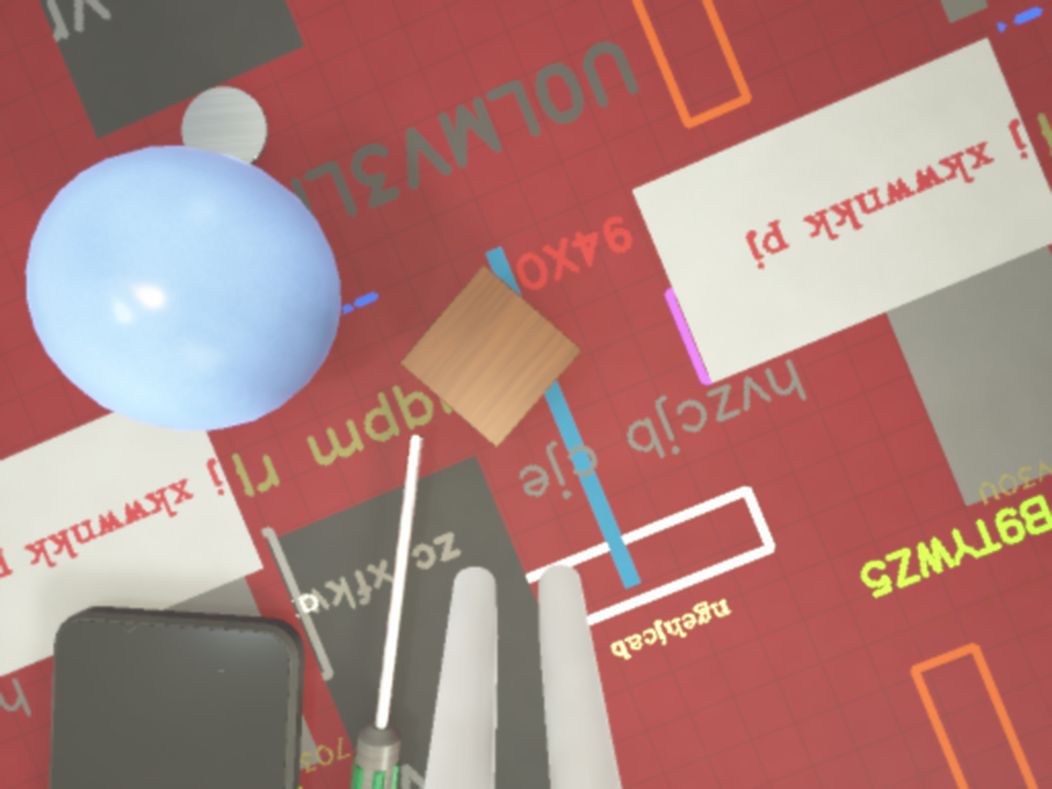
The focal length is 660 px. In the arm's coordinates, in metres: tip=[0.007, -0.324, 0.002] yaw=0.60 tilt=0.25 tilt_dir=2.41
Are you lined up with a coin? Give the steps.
Coin: at (227, 124)
Spot straight below the gripper: (525, 560)
Error right in the picture ≈ -0.082 m
Error up in the picture ≈ 0.129 m
Picture right, in the arm's axes = (cos(yaw), sin(yaw)) = (cos(0.60), sin(0.60)) = (0.825, 0.565)
Picture up, in the arm's axes = (-sin(yaw), cos(yaw)) = (-0.565, 0.825)
Move = error right × picture right + error up × picture up = -0.082 × (0.825, 0.565) + 0.129 × (-0.565, 0.825) = (-0.141, 0.060) m
New position = tip + move = (0.007, -0.324) + (-0.141, 0.060) = (-0.134, -0.264) m
Length of the move = √((-0.141)² + 0.060²) = 0.153 m
Lined up (within 0.02 m)? 0.153 ≥ 0.02, so no
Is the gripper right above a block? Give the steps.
Block: at (490, 356)
Spot straight below the gripper: (525, 560)
Error right in the picture ≈ -0.006 m
Error up in the picture ≈ 0.059 m
Picture right, in the arm's axes = (cos(yaw), sin(yaw)) = (cos(0.60), sin(0.60)) = (0.825, 0.565)
Picture up, in the arm's axes = (-sin(yaw), cos(yaw)) = (-0.565, 0.825)
Move = error right × picture right + error up × picture up = -0.006 × (0.825, 0.565) + 0.059 × (-0.565, 0.825) = (-0.038, 0.045) m
New position = tip + move = (0.007, -0.324) + (-0.038, 0.045) = (-0.031, -0.279) m
Length of the move = √((-0.038)² + 0.045²) = 0.059 m
Lined up (within 0.02 m)? 0.059 ≥ 0.02, so no
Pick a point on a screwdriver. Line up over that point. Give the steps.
Screwdriver: at (383, 732)
Spot straight below the gripper: (525, 560)
Error right in the picture ≈ -0.040 m
Error up in the picture ≈ -0.045 m
Picture right, in the arm's axes = (cos(yaw), sin(yaw)) = (cos(0.60), sin(0.60)) = (0.825, 0.565)
Picture up, in the arm's axes = (-sin(yaw), cos(yaw)) = (-0.565, 0.825)
Move = error right × picture right + error up × picture up = -0.040 × (0.825, 0.565) + (-0.045) × (-0.565, 0.825) = (-0.008, -0.060) m
New position = tip + move = (0.007, -0.324) + (-0.008, -0.060) = (-0.001, -0.384) m
Length of the move = √((-0.008)² + (-0.060)²) = 0.061 m
Lined up already (within 0.02 m)? 0.061 ≥ 0.02, so no
